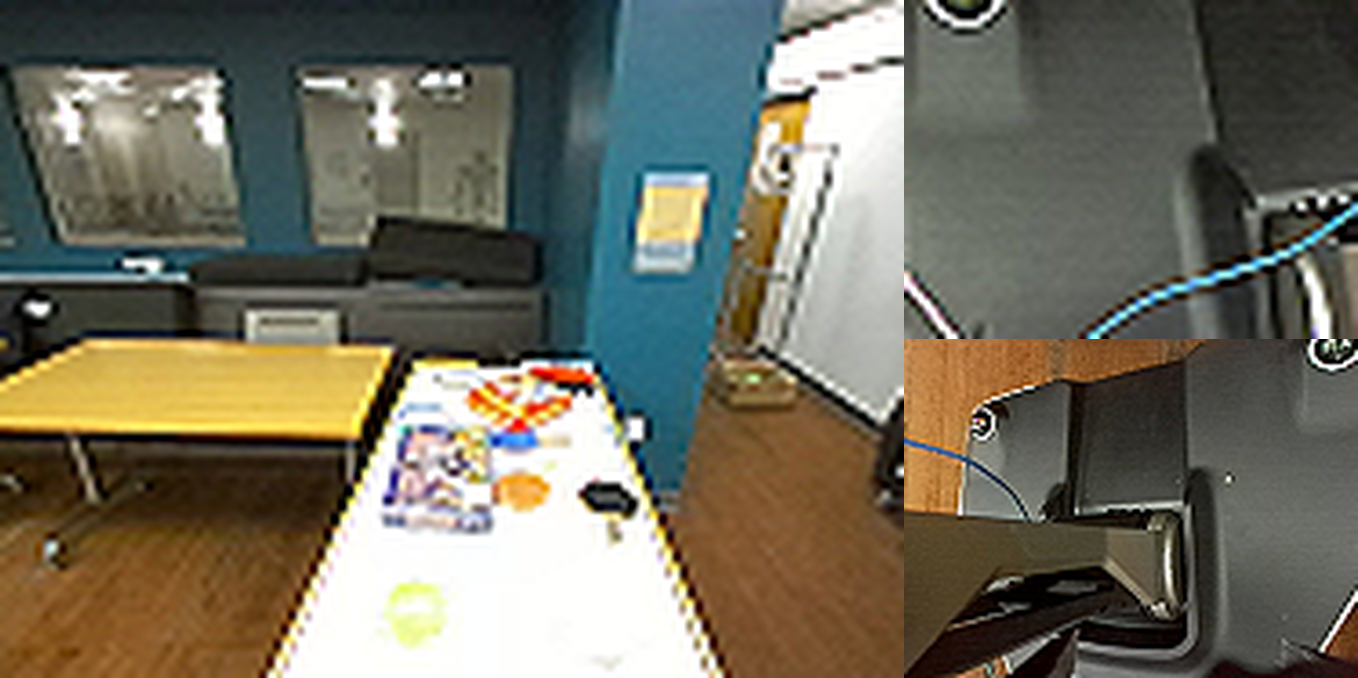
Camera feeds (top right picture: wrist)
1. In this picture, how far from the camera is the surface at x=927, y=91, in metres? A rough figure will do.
~0.42m
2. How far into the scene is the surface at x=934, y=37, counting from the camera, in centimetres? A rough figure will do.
~43cm
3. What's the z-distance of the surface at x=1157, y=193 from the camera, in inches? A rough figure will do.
~17in
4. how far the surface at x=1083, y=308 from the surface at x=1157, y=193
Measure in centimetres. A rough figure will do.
~9cm
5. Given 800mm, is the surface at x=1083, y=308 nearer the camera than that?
Yes
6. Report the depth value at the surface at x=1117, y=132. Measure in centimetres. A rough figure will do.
~44cm
